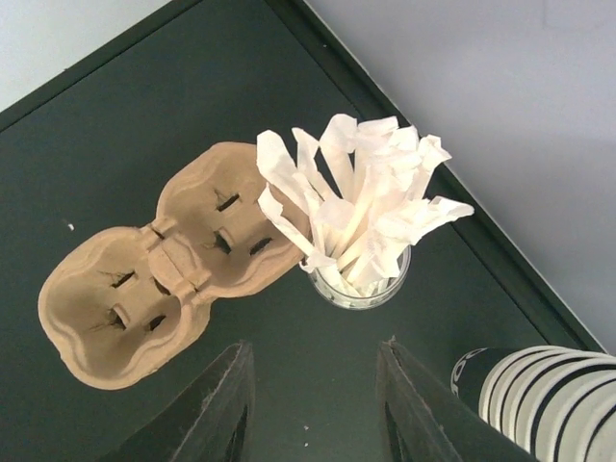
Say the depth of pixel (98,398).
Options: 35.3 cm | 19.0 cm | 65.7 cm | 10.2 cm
35.3 cm

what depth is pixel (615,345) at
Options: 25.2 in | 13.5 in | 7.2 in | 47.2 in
13.5 in

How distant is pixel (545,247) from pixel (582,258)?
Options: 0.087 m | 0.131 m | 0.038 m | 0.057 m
0.038 m

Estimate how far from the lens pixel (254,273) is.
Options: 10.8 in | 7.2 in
10.8 in

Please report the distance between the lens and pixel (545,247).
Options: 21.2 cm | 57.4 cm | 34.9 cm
34.9 cm

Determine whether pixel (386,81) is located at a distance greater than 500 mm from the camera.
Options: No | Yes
No

